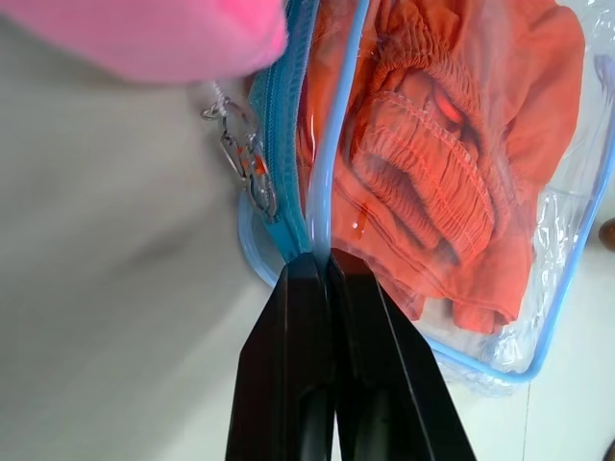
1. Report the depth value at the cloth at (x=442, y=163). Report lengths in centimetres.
12.4 centimetres
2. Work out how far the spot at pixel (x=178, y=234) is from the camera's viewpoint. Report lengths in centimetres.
11.8 centimetres
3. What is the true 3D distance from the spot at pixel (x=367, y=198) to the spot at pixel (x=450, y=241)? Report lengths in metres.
0.040 metres
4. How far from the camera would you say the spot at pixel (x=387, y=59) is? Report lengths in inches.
4.5 inches
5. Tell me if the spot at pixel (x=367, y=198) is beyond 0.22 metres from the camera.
No
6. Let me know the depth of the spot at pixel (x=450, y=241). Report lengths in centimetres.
13.8 centimetres
